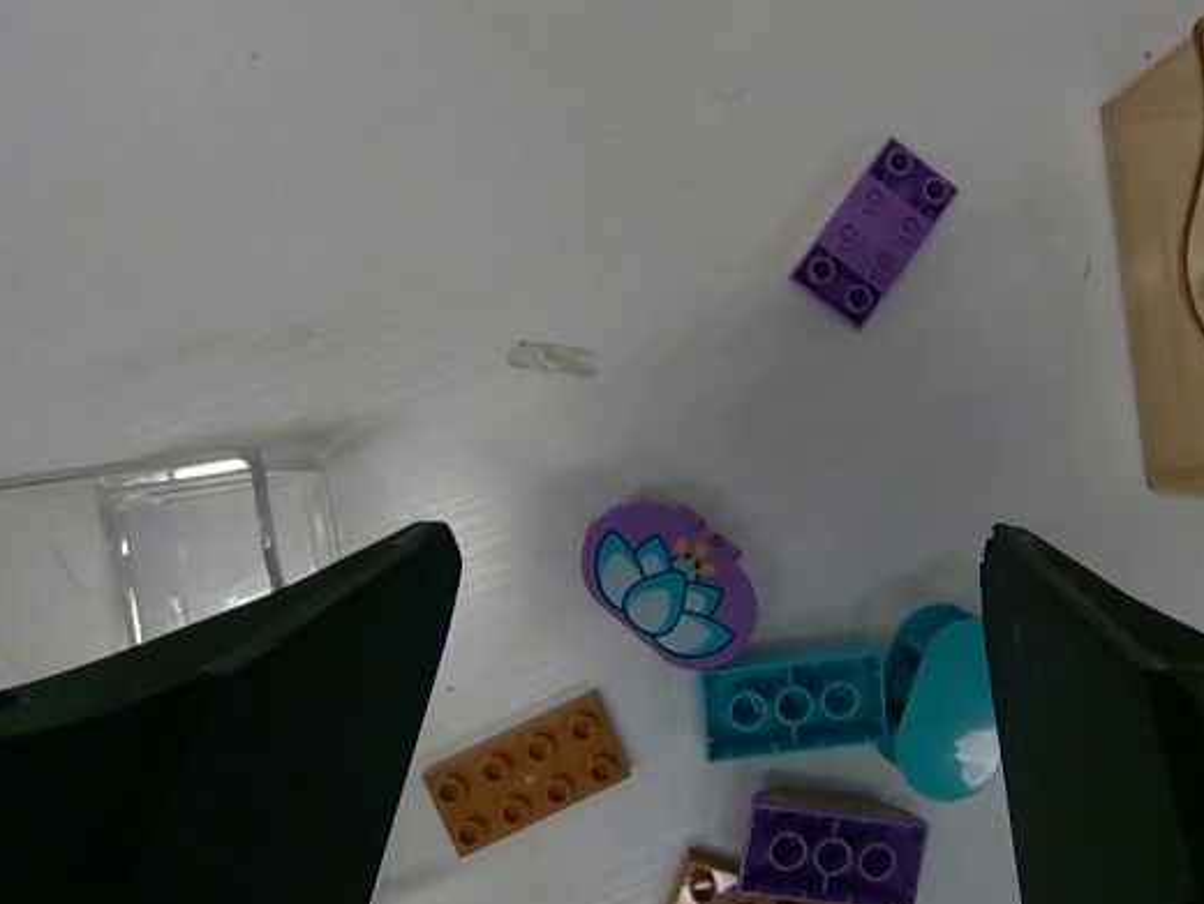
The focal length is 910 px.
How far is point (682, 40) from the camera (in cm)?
32.7
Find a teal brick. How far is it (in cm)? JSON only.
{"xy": [793, 704], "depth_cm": 31.2}
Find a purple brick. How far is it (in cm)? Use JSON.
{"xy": [874, 230], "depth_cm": 31.6}
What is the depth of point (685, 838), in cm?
32.3
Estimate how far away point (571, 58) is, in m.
0.321
